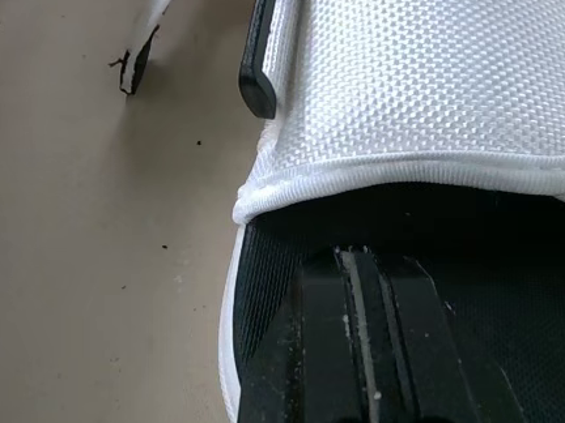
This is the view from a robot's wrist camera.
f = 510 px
Estimate how far the spot at pixel x=96, y=152 lies from the spot at pixel x=555, y=286 in the physical scene. Tell me briefly.
Answer:
Close to 11.7 cm.
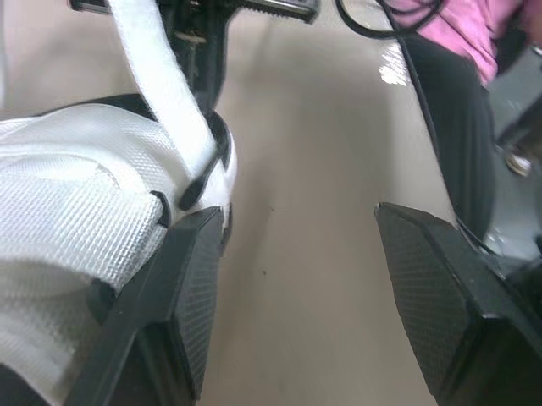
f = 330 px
Estimate how far the spot at pixel x=450, y=96 lies from the spot at pixel x=256, y=170 in the physical scene. Tell me briefly.
Answer:
Close to 52.5 cm.
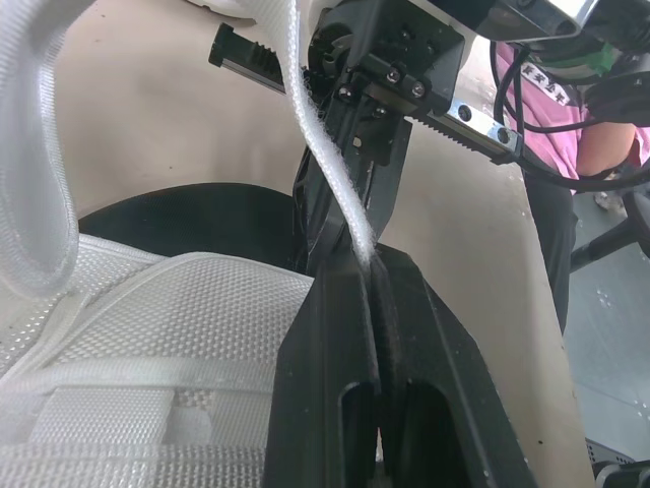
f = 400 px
Estimate how far the spot at pixel x=142, y=446 lies from the spot at pixel x=512, y=241 in the physical scene. Tell me briefly.
Answer:
Close to 24.8 cm.
